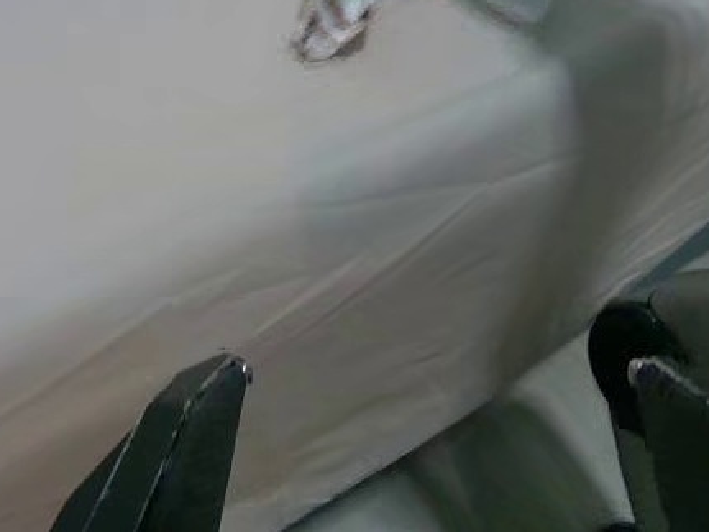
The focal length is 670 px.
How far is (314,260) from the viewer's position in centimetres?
20.8

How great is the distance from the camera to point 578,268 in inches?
12.06

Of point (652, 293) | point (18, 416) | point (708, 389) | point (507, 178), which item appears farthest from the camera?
point (652, 293)

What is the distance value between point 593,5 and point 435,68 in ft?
0.240

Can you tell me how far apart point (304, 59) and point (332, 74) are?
0.012m

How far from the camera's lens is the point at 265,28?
0.242 m

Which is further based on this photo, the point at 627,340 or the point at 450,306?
the point at 627,340

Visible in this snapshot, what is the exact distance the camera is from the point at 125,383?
0.191m

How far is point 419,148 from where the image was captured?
21.8cm

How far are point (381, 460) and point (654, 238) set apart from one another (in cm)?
17.8

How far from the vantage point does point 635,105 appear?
0.252 metres

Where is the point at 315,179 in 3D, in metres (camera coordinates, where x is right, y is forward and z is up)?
(-0.012, 0.208, 0.027)

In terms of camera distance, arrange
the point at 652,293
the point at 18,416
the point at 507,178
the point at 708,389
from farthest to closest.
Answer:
the point at 652,293
the point at 507,178
the point at 18,416
the point at 708,389

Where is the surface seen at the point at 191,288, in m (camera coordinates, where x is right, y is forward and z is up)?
(-0.046, 0.193, -0.006)

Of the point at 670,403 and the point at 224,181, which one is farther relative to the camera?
the point at 224,181

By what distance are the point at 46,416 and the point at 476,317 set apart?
0.167 m

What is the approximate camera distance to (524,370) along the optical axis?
36.0 cm

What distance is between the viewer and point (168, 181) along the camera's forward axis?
0.669 ft

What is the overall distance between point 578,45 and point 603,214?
75mm

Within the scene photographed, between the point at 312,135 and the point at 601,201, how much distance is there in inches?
5.12

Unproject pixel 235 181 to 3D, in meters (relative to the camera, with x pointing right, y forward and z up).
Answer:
(-0.036, 0.205, 0.026)

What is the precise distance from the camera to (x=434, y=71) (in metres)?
0.231

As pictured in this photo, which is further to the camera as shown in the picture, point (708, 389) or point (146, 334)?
point (146, 334)
